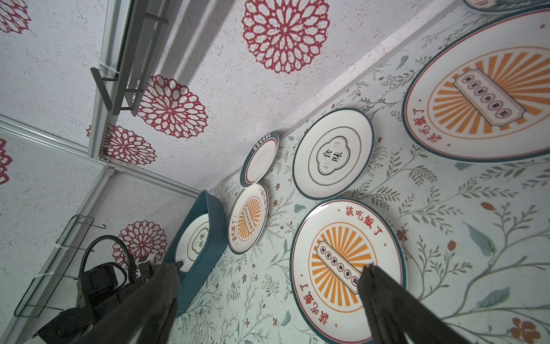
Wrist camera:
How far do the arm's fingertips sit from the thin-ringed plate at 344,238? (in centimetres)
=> 23
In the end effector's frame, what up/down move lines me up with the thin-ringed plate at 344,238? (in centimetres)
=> 14 down
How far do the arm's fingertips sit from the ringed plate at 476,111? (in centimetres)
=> 30
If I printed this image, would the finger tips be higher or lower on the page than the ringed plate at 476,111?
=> lower
